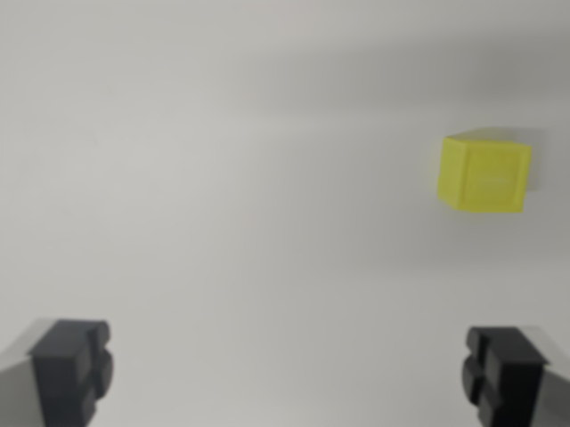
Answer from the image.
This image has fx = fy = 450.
Input: Where in the image do you see a yellow cube, and how far from the camera (in millimeters)? Don't guess: give not visible if it isn't shown.
Output: (484, 172), 359 mm
